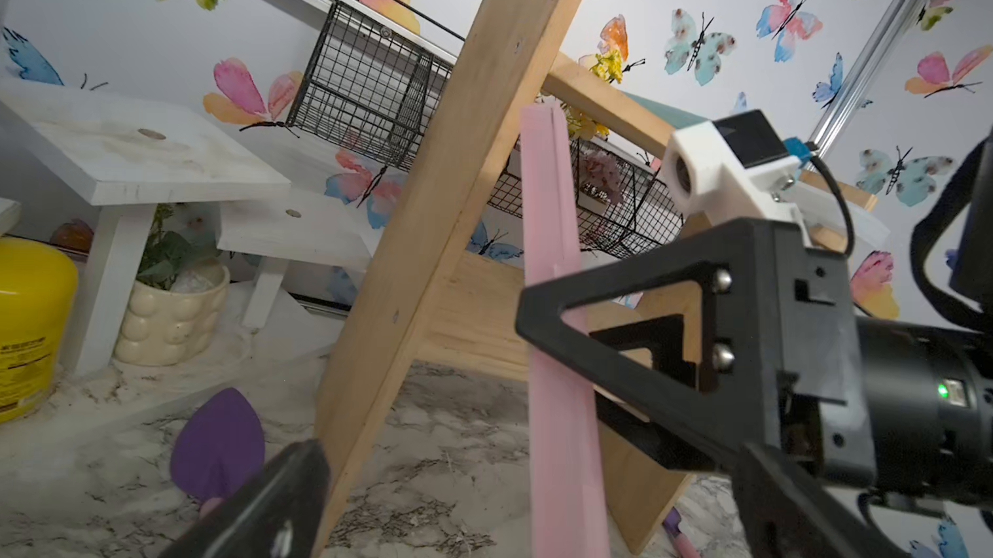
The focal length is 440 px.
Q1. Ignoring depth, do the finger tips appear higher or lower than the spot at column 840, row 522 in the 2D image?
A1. higher

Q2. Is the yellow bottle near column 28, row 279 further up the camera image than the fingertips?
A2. yes

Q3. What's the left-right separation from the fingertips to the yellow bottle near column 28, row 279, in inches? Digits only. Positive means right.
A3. -13.8

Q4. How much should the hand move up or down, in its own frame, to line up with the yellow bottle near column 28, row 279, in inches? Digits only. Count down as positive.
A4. 3.5

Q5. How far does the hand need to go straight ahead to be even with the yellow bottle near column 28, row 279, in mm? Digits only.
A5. 194

